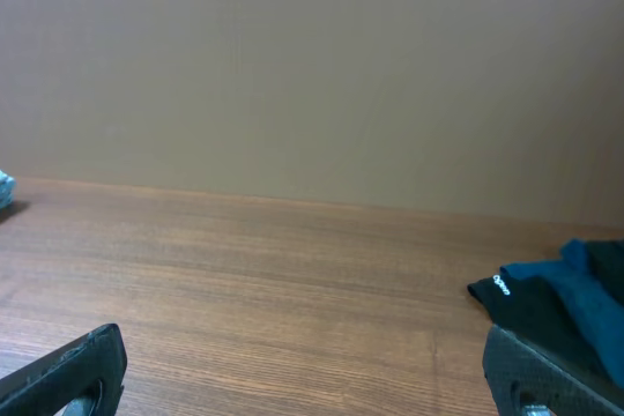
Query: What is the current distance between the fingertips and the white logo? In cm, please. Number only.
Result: 38.6
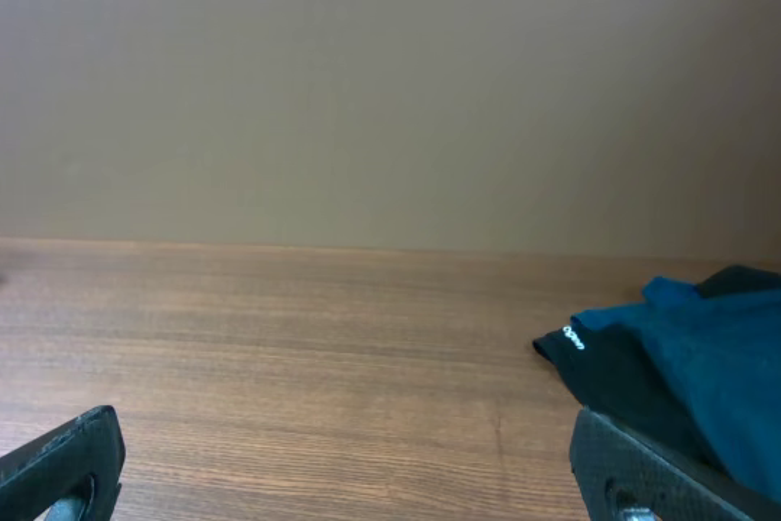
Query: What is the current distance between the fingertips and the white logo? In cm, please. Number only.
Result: 38.5
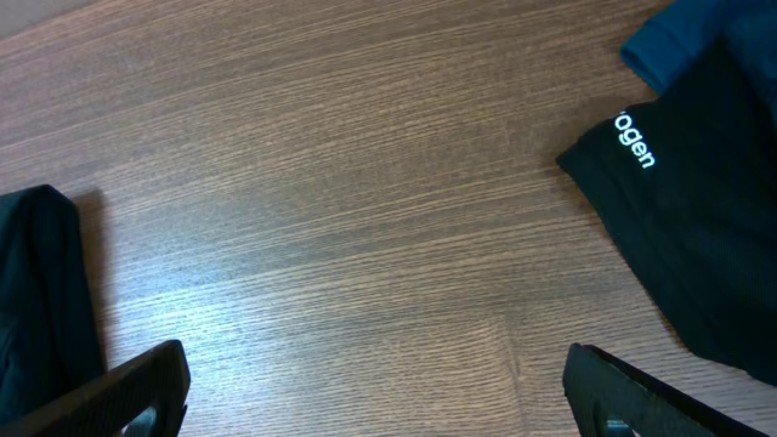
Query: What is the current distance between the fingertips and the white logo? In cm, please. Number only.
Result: 16.4
